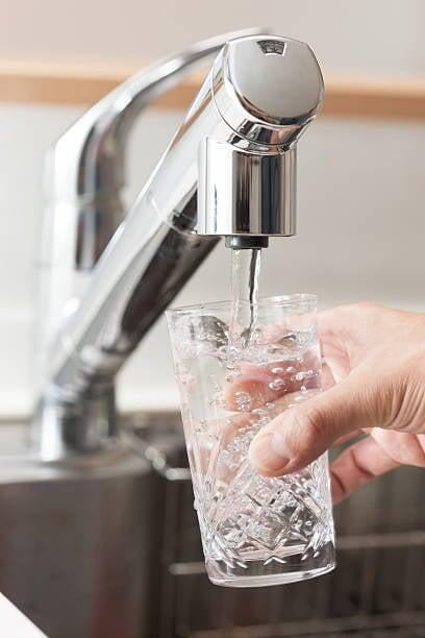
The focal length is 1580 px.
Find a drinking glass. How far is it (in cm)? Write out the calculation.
Pixel: (229, 425)
Endpoints: (240, 302), (269, 584)
Apparent span = √((269 − 240)² + (584 − 302)²) = 283 px
Actual span ≈ 13.4 cm
Depth = focal length × actual span ÷ apparent span = 1580 × 13.4 ÷ 283 = 74.8 cm
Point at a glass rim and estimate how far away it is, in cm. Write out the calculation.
Pixel: (261, 303)
Endpoints: (166, 311), (317, 298)
Apparent span = √((317 − 166)² + (311 − 298)²) = 152 px
Actual span ≈ 7.1 cm
Depth = focal length × actual span ÷ apparent span = 1580 × 7.1 ÷ 152 = 73.8 cm
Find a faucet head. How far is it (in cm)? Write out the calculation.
Pixel: (256, 138)
Endpoints: (235, 246), (277, 35)
Apparent span = √((277 − 235)² + (246 − 35)²) = 215 px
Actual span ≈ 9.4 cm
Depth = focal length × actual span ÷ apparent span = 1580 × 9.4 ÷ 215 = 69.1 cm
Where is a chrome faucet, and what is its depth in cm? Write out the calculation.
Pixel: (161, 220)
Endpoints: (33, 433), (277, 35)
Apparent span = √((277 − 33)² + (433 − 35)²) = 467 px
Actual span ≈ 25.3 cm
Depth = focal length × actual span ÷ apparent span = 1580 × 25.3 ÷ 467 = 85.6 cm
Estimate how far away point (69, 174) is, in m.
0.972
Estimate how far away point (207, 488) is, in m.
0.752
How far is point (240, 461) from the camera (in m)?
0.743
